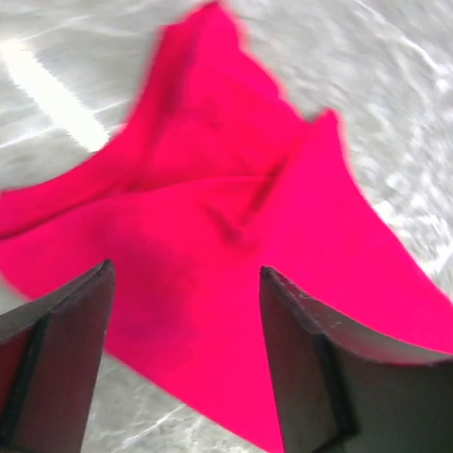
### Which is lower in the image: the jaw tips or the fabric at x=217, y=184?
the jaw tips

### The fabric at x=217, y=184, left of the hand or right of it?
right

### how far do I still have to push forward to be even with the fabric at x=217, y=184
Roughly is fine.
11 cm

